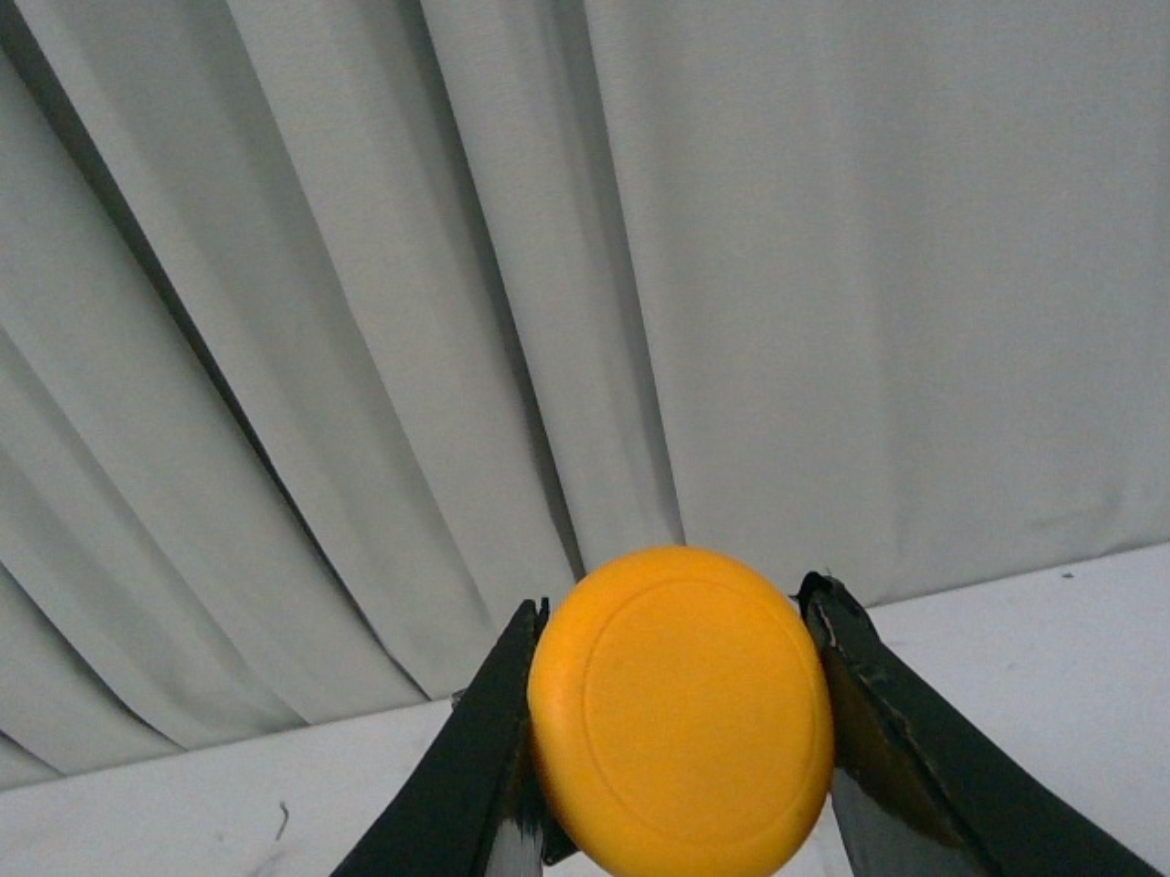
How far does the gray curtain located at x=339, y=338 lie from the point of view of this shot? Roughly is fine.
415 mm

